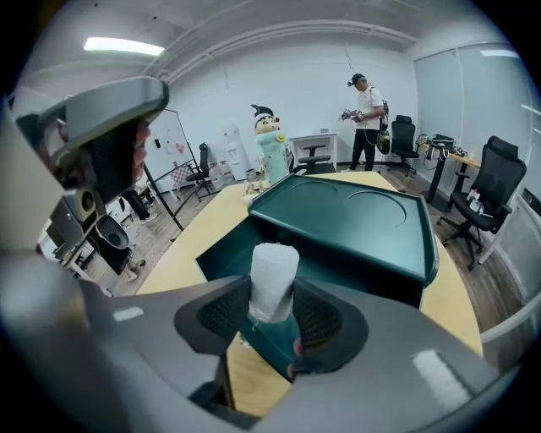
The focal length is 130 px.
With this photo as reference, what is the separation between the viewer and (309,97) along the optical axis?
5.869 feet

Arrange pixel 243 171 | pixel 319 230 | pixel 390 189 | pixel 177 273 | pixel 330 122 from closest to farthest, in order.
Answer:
pixel 319 230 < pixel 177 273 < pixel 390 189 < pixel 330 122 < pixel 243 171

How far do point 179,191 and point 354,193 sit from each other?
14.536 ft

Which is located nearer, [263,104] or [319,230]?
[319,230]

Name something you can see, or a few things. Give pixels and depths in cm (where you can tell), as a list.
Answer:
- pale table (182,249): 26.1 cm
- white roll (274,271)
- box (356,224): 13.1 cm

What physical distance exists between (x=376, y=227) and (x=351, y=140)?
2857mm

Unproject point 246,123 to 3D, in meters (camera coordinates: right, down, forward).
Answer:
(-0.573, -1.887, 2.262)

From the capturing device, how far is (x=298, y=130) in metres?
2.207

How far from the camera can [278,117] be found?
2.113 m

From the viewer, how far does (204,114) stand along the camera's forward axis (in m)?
2.215

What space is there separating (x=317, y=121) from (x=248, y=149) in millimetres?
1540

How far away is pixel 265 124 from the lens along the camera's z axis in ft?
0.895

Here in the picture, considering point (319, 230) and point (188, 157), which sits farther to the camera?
point (188, 157)

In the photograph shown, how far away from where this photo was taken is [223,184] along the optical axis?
2890mm

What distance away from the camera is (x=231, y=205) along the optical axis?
0.373m

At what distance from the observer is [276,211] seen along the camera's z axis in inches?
7.09

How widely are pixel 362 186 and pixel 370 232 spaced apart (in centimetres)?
10.0

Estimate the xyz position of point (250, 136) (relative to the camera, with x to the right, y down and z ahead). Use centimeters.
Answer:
(-50.1, -165.6, 242.8)
